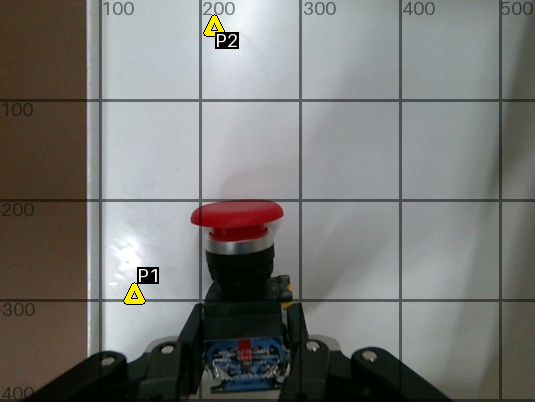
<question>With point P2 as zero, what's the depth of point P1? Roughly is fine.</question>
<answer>3 centimeters</answer>
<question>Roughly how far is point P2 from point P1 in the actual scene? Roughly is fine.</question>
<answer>15 centimeters</answer>
